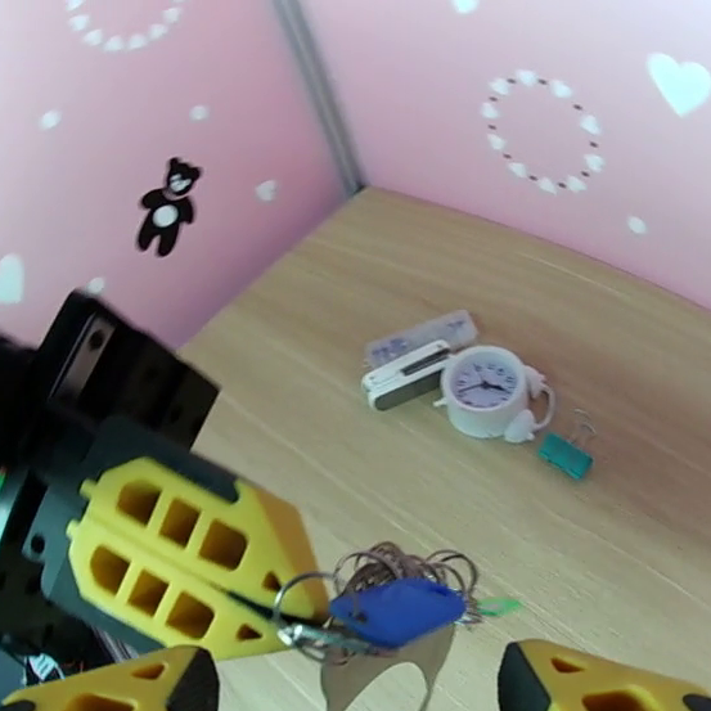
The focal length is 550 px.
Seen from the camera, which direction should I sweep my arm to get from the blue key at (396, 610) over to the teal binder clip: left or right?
Right.
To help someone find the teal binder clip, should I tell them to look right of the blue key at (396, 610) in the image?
Yes.
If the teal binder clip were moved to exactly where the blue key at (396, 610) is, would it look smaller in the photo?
No.
